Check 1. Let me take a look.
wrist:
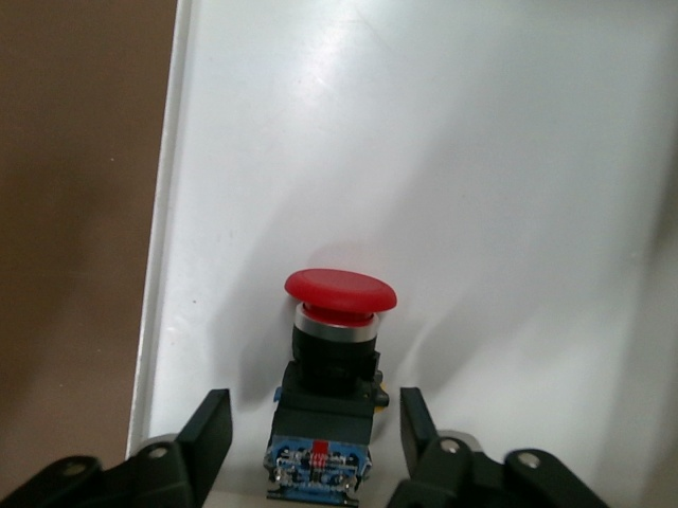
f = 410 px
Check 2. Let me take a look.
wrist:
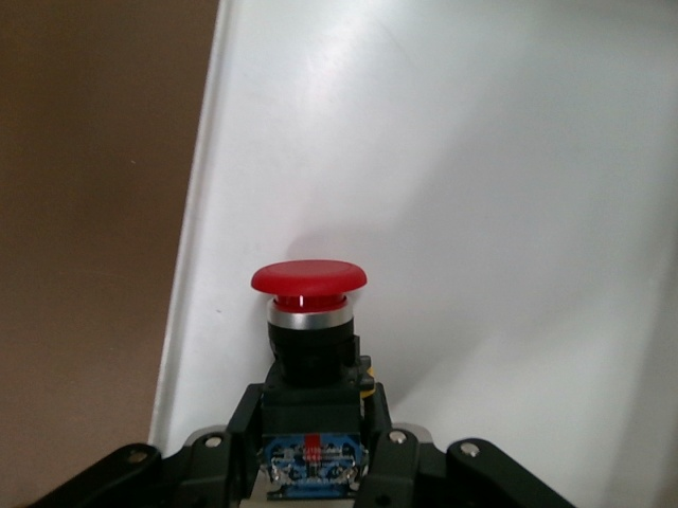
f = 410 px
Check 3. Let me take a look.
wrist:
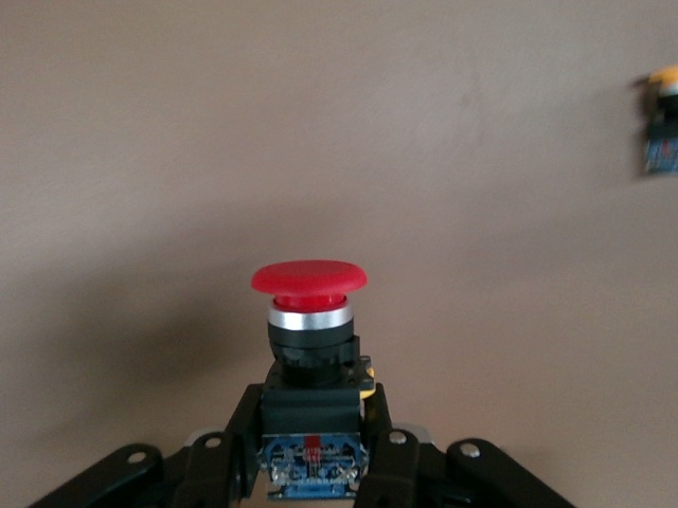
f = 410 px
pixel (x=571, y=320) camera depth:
0.360 metres
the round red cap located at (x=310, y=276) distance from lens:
0.132 metres
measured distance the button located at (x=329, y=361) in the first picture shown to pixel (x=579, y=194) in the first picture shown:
0.119 metres
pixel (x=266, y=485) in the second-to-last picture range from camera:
0.141 metres
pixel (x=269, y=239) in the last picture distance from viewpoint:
0.339 metres
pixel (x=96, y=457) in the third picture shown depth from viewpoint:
0.373 metres
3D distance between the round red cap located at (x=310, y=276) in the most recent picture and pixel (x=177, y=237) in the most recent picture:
0.240 metres
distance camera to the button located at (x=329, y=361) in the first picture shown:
0.133 metres
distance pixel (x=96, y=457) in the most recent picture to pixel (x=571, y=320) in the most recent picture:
0.447 metres
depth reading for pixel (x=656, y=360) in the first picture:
0.172 metres
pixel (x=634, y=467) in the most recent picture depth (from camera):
0.393 metres
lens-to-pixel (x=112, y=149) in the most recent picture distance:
0.320 metres
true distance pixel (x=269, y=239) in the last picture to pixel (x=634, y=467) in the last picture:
0.410 metres
